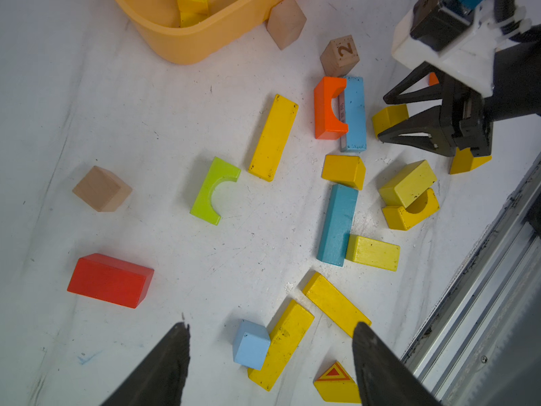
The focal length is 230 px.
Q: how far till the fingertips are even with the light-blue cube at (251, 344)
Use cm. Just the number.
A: 8.4
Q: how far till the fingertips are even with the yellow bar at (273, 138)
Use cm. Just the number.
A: 20.0
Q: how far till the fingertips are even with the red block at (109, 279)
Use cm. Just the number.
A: 9.3
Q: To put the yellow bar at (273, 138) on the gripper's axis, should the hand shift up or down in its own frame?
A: up
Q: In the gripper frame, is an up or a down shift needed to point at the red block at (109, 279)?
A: down
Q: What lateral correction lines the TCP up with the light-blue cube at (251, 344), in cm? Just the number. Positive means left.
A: +1.4
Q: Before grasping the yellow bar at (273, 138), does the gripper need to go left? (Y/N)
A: N.
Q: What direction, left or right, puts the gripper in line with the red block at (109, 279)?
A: left
